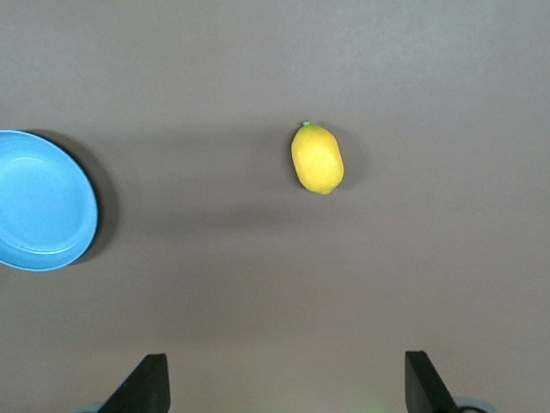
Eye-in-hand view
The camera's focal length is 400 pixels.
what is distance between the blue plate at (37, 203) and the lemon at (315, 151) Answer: My estimate is 0.400 m.
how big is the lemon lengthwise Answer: It's about 0.091 m long.
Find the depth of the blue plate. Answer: Maybe 0.557 m.
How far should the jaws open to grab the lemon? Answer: Looks like 0.058 m.
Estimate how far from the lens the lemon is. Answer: It's about 0.477 m away.
